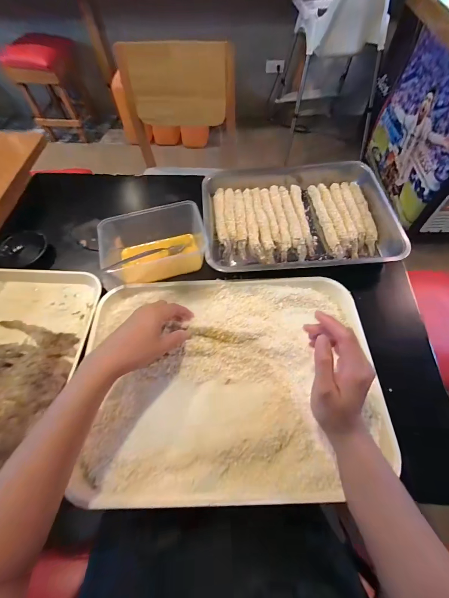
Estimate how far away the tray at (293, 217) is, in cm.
54.0
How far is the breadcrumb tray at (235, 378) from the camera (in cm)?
39.0
